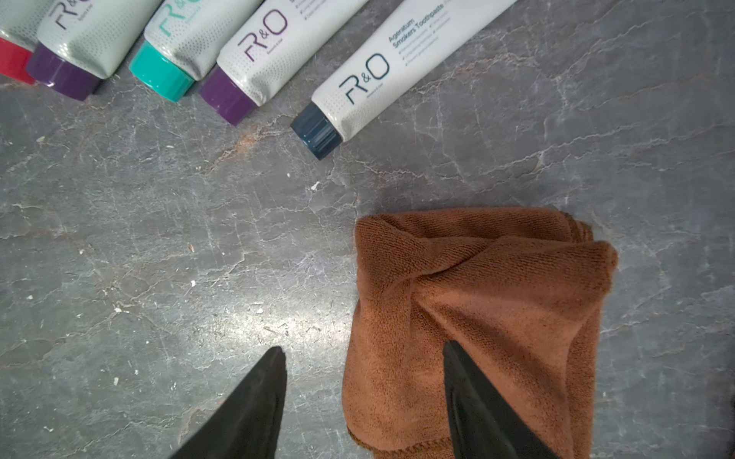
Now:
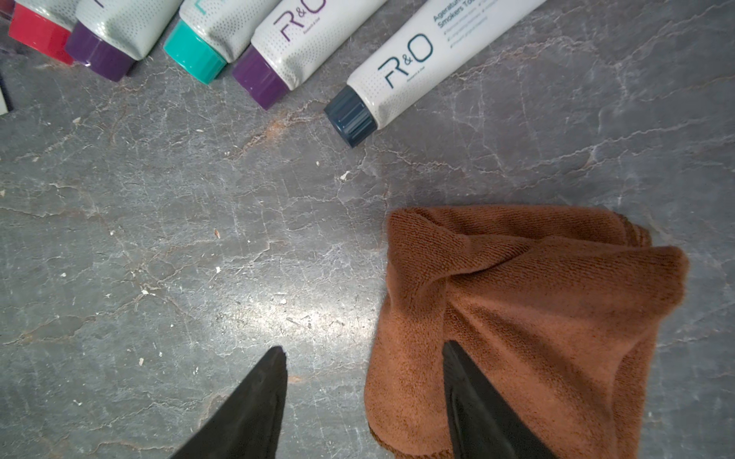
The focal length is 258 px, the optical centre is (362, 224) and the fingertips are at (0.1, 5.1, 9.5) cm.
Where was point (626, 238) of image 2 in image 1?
[571, 235]
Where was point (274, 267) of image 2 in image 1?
[249, 277]
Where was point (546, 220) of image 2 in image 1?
[501, 221]
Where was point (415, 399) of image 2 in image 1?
[387, 396]
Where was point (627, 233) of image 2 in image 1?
[571, 229]
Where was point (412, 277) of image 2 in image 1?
[377, 280]
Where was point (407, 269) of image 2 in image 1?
[373, 273]
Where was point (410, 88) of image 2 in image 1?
[370, 104]
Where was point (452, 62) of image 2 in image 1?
[409, 78]
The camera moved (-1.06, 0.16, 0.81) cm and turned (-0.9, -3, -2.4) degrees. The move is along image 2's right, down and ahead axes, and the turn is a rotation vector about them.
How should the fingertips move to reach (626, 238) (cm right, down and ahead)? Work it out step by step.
Same point in image 1: (571, 235)
Lens distortion: small
With the camera's turn undone = (571, 235) rotated by (0.9, 3, 2.4) degrees = (594, 241)
Disparity in x = 594 - 626 = -32 px
Pixels from centre = 594 - 362 = 232 px
Depth = (focal length × move right - pixels from centre × move ahead) / disparity = (258 × (-1.06) - 232 × 0.81) / (-32) = (-273.48 - 187.92) / (-32) = -461.4 / (-32) = 14.4 cm
Right of the camera ≈ 14.9 cm
Down from the camera ≈ 0.8 cm
From the fingertips = (right, down, depth) - fingertips = (14.9, 0.8, 14.4) - (0.1, 5.1, 9.5) = (14.8, -4.3, 4.9) cm
Between the fingers? no
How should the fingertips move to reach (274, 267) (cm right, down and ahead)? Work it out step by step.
Same point in image 1: (249, 277)
Lens distortion: small
With the camera's turn undone = (249, 277) rotated by (0.9, 3, 2.4) degrees = (263, 267)
Disparity in x = 263 - 274 = -11 px
Pixels from centre = 263 - 362 = -99 px
Depth = (focal length × move right - pixels from centre × move ahead) / disparity = (258 × (-1.06) - (-99) × 0.81) / (-11) = (-273.48 - (-80.19)) / (-11) = -193.29 / (-11) = 17.6 cm
Right of the camera ≈ -6.0 cm
Down from the camera ≈ 2.7 cm
From the fingertips = (right, down, depth) - fingertips = (-6.0, 2.7, 17.6) - (0.1, 5.1, 9.5) = (-6.1, -2.4, 8.1) cm
Between the fingers? no
